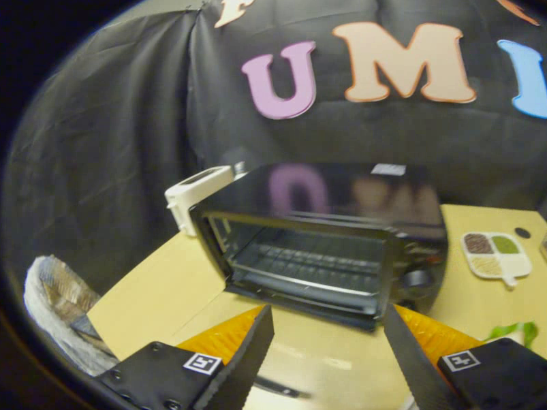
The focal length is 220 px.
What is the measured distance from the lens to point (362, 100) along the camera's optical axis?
0.53m

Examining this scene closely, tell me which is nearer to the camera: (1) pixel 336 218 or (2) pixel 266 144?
(1) pixel 336 218

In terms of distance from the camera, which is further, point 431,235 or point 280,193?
point 280,193

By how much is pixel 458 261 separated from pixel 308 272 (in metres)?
0.29

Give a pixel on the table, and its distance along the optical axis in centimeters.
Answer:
(177, 293), 41.7 centimeters

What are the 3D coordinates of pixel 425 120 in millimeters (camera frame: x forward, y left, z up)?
(456, -382, 274)

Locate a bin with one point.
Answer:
(58, 307)

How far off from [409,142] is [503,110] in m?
0.32

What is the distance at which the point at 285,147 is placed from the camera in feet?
2.53

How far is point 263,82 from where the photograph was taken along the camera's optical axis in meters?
0.67

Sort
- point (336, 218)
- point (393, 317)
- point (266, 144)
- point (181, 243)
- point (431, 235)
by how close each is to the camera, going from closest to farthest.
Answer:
1. point (393, 317)
2. point (431, 235)
3. point (336, 218)
4. point (181, 243)
5. point (266, 144)

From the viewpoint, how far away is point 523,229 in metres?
0.28

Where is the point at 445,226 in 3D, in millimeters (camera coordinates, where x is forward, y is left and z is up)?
(159, -155, -21)

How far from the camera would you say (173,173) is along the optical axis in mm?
861

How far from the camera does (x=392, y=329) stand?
3.99 inches

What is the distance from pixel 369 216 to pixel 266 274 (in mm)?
235

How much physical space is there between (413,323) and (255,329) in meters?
0.09

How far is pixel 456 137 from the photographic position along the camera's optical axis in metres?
0.42

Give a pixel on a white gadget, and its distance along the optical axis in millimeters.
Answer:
[195,195], 569 millimeters

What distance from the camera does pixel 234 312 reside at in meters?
0.34
